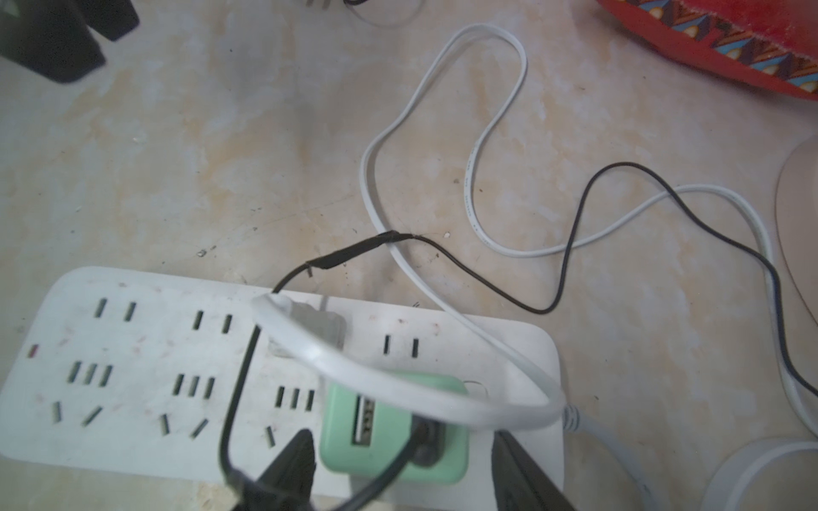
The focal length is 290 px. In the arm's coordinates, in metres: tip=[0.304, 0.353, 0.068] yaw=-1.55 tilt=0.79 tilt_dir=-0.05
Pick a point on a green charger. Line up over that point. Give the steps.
Green charger: at (346, 452)
Where the gripper would land: (405, 427)
Error right in the picture ≈ -0.017 m
Error up in the picture ≈ -0.002 m
Picture right, in the arm's axes = (cos(yaw), sin(yaw)) = (cos(-1.55), sin(-1.55)) = (0.021, -1.000)
Picture up, in the arm's axes = (-sin(yaw), cos(yaw)) = (1.000, 0.021)
Move = error right × picture right + error up × picture up = -0.017 × (0.021, -1.000) + (-0.002) × (1.000, 0.021) = (-0.002, 0.017) m
Target = tip + move = (0.304, 0.353) + (-0.002, 0.017) = (0.302, 0.370) m
Distance to move = √((-0.002)² + 0.017²) = 0.017 m
Lined up before moving (within 0.02 m)? 0.017 < 0.02, so yes
